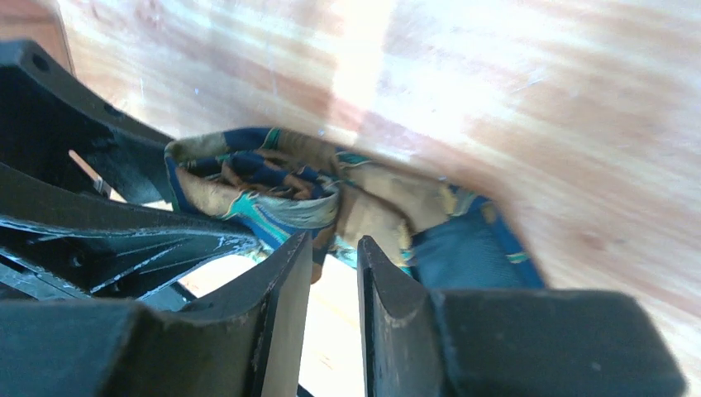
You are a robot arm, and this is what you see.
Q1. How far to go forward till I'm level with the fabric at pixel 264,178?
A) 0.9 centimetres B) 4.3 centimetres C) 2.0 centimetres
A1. B)

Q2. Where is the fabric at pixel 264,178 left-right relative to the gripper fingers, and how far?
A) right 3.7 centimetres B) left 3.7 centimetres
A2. B)

